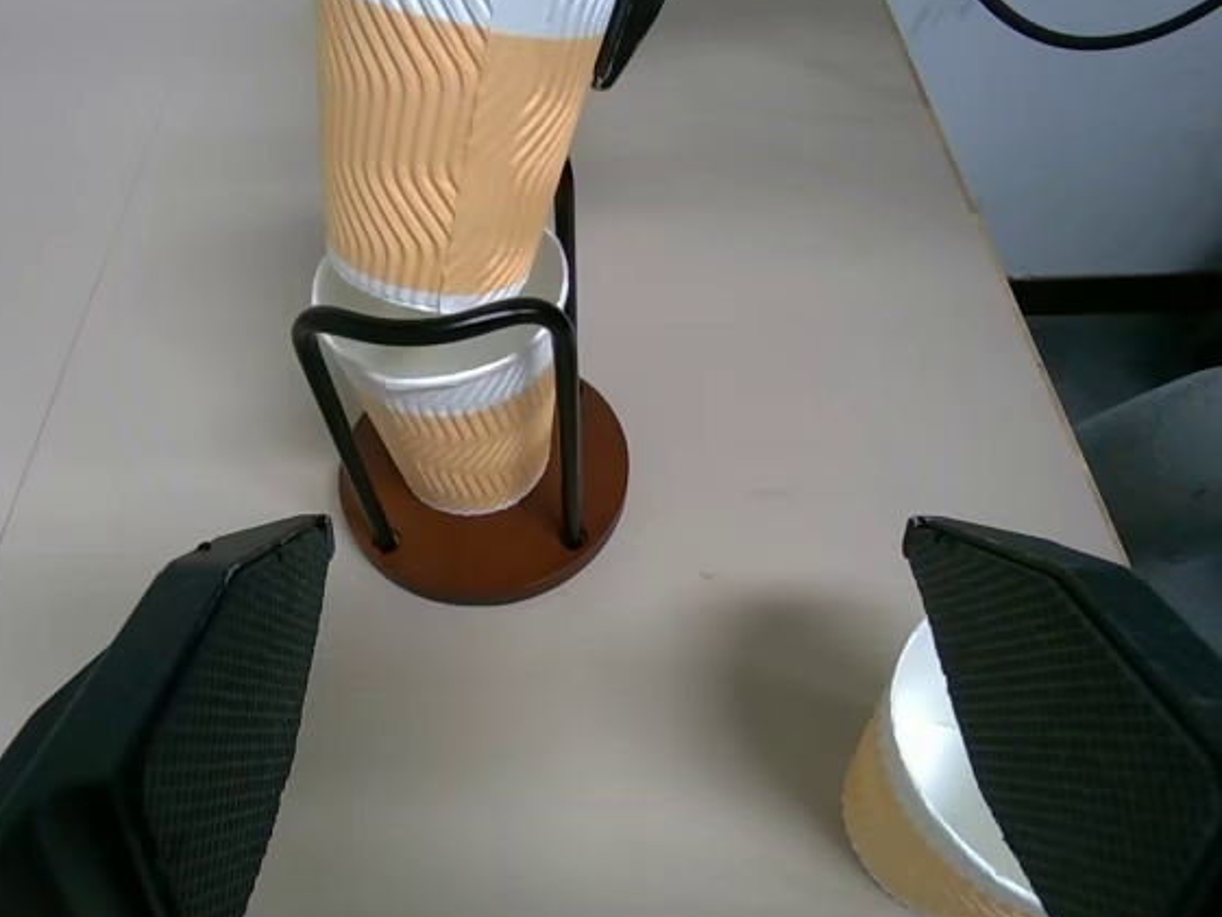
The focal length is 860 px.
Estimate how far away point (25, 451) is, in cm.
34.9
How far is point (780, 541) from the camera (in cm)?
30.7
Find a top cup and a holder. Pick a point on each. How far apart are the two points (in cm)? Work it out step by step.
Top cup: at (454, 55), depth ≈ 15.6 cm
Holder: at (484, 560), depth ≈ 30.1 cm
Difference across the image ≈ 10.6 cm
Depth difference = 30.1 - 15.6 = 14.5 cm
Straight-line distance = √(difference across the image² + depth difference²) = √(10.6² + 14.5²) = 18.0 cm
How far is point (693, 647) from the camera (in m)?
0.290
